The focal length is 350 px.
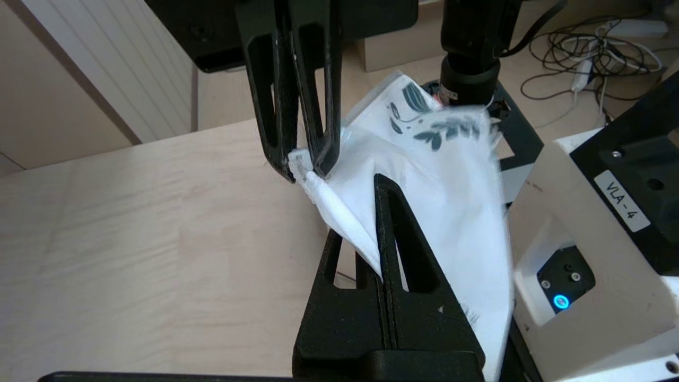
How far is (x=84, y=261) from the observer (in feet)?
1.04

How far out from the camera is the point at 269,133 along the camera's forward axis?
0.441 feet

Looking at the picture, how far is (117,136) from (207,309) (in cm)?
24.0

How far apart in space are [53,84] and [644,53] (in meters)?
1.96

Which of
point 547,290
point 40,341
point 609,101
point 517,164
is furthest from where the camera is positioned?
point 609,101

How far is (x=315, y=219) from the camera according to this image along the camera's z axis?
1.064 feet

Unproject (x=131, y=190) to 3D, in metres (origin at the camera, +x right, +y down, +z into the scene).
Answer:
(-0.218, -0.007, 0.359)

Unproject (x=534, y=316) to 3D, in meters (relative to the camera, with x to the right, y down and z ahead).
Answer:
(0.207, 0.127, 0.365)

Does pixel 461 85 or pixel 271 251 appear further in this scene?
pixel 461 85

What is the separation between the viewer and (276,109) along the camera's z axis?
13.3 centimetres

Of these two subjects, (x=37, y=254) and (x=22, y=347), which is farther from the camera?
(x=37, y=254)

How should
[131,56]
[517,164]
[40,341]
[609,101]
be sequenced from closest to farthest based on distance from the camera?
[40,341] < [517,164] < [131,56] < [609,101]

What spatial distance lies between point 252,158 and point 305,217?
0.314ft

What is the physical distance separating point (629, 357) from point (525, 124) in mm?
365

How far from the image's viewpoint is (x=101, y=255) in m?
0.32

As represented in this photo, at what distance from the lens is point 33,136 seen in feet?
1.19

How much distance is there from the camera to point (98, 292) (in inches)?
11.79

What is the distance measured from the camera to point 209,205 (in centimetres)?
34.0

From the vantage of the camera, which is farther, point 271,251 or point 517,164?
point 517,164

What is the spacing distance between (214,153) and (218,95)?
4.580ft

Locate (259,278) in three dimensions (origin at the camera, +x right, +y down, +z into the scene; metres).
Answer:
(-0.068, 0.069, 0.292)

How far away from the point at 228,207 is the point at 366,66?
4.680 ft

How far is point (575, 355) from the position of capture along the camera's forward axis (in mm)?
299
